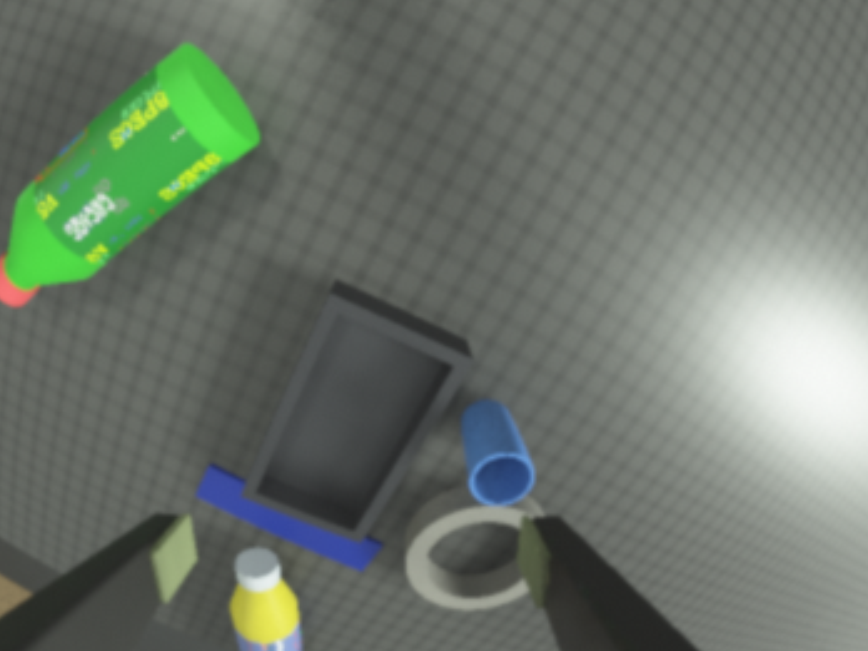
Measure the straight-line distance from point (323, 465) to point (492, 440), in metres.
0.112 metres
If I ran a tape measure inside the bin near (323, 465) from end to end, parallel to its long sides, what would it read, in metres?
0.128 metres
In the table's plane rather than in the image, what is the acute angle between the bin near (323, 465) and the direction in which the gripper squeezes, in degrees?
63°
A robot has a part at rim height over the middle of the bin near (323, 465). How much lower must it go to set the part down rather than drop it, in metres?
0.021 metres
